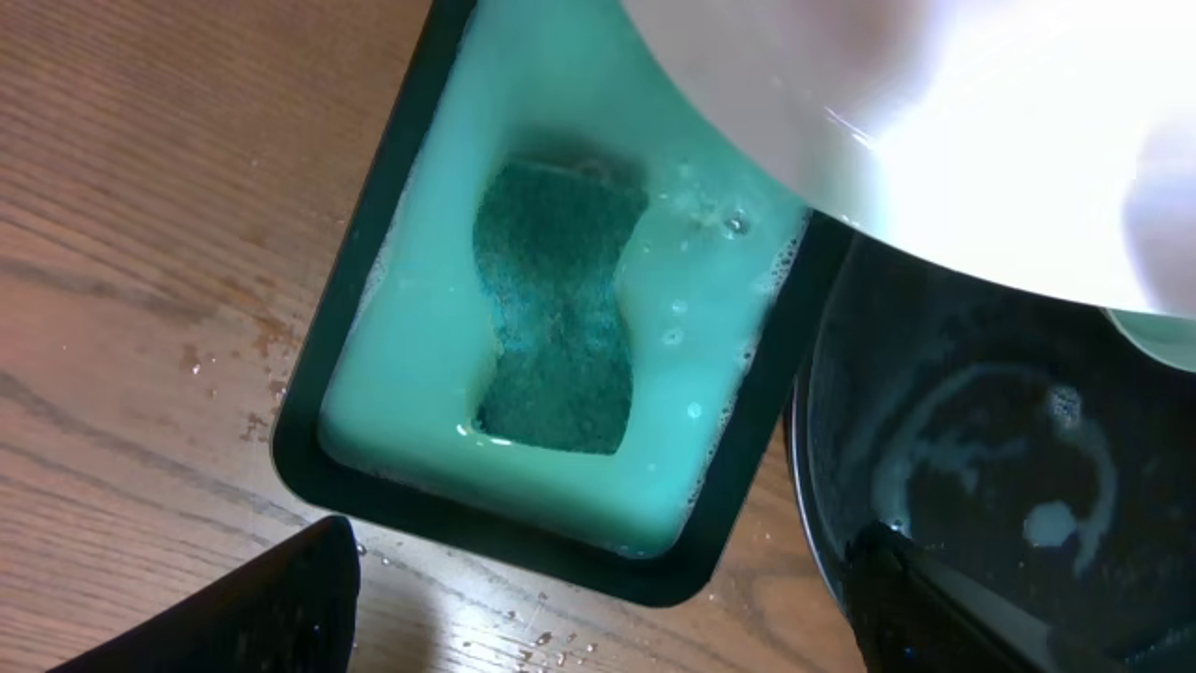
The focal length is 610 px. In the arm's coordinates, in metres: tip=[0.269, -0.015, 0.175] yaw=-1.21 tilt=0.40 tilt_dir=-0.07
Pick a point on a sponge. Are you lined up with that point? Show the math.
Sponge: at (557, 215)
Going straight down, the gripper lands at: (530, 382)
Offset right in the image ≈ 0.012 m
Offset up in the image ≈ 0.069 m
Image right, in the arm's axes = (cos(yaw), sin(yaw)) = (cos(-1.21), sin(-1.21)) = (0.353, -0.936)
Image up, in the arm's axes = (-sin(yaw), cos(yaw)) = (0.936, 0.353)
Move = offset right * image right + offset up * image up = 0.012 * (0.353, -0.936) + 0.069 * (0.936, 0.353) = (0.069, 0.013) m
New position = tip + move = (0.269, -0.015) + (0.069, 0.013) = (0.338, -0.002) m
Length of the move = sqrt(0.069^2 + 0.013^2) = 0.070 m
Lined up (within 0.02 m)? 0.070 >= 0.02, so no
